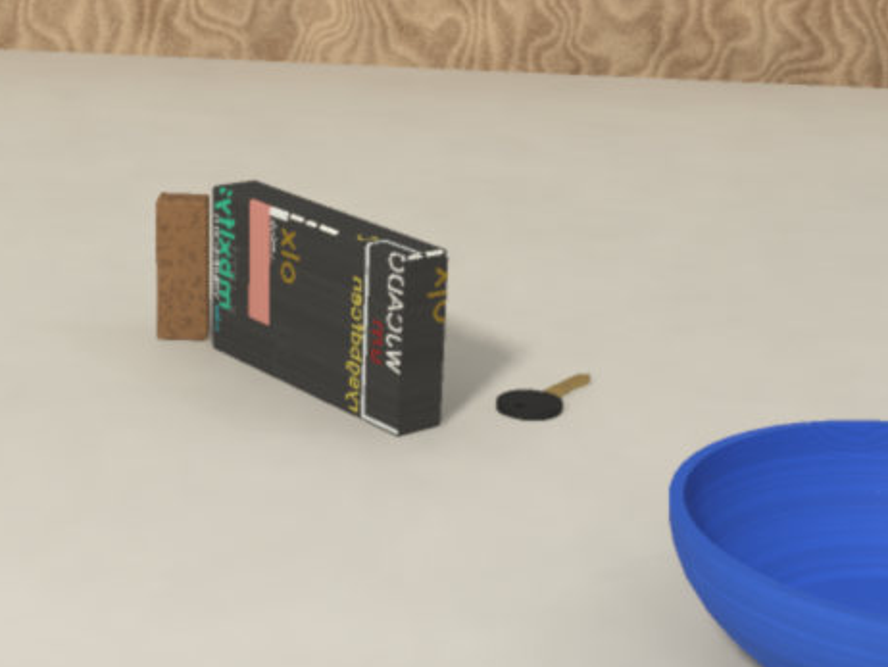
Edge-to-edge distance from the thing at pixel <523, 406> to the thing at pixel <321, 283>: 2.5 centimetres
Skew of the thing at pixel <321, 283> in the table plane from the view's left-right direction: 50°
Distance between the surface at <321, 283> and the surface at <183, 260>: 7.9 centimetres
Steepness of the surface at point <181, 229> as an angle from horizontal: 90°
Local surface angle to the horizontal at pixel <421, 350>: 90°
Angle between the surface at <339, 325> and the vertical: 0°
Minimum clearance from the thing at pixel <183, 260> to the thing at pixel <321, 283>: 0.8 centimetres
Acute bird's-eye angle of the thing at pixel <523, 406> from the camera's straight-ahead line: 25°
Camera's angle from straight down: 72°
